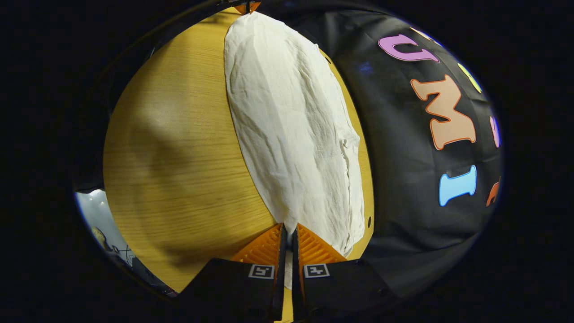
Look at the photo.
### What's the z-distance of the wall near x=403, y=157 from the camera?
49.5 cm.

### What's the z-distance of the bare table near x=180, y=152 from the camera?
7.9 cm.

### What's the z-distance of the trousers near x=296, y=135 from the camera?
16.5 cm.

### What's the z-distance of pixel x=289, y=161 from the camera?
14.6 cm.

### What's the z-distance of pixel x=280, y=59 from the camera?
17.2 cm.

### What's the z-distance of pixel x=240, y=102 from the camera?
11.6 cm.

